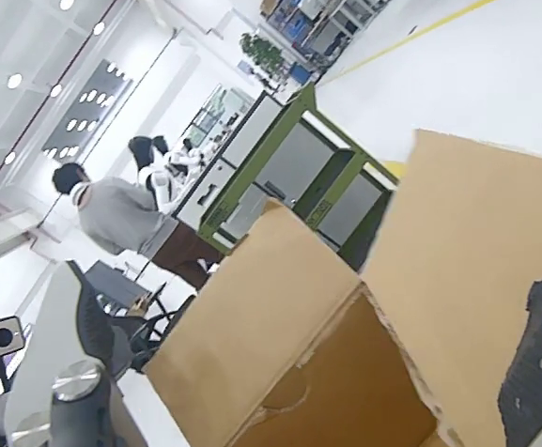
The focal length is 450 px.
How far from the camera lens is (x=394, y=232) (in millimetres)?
288

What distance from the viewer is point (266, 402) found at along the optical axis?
352 mm

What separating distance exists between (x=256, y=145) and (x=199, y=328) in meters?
1.459

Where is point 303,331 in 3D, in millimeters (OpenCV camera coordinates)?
(23, 84, 344)

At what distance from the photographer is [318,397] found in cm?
34.6

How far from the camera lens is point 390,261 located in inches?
11.20

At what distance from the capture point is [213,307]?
410mm

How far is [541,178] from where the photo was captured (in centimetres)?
16.7

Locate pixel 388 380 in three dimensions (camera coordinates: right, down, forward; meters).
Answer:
(0.090, 0.124, 0.342)

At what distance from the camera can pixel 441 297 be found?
21.4 centimetres

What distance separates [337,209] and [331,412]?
1.692 m

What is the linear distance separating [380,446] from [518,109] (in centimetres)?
195.4

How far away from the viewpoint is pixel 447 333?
200 mm

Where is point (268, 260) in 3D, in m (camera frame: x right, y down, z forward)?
(-0.005, 0.032, 0.382)

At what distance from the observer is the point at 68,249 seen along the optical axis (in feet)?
20.670
